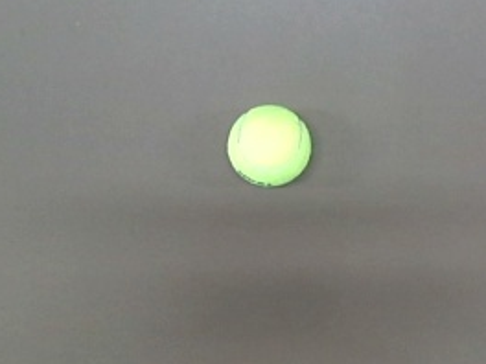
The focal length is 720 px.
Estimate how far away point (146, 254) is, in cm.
62.0
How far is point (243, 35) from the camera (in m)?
0.595
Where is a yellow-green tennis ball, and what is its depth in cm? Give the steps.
Location: (267, 138)
Opposite edges: (229, 146), (310, 146)
Size in the image = 310 - 229 = 81 px
Physical size ≈ 6.4 cm
Depth = focal length · physical size / size in the image = 720 · 6.4 / 81 = 56.9 cm
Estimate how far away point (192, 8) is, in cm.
59.2
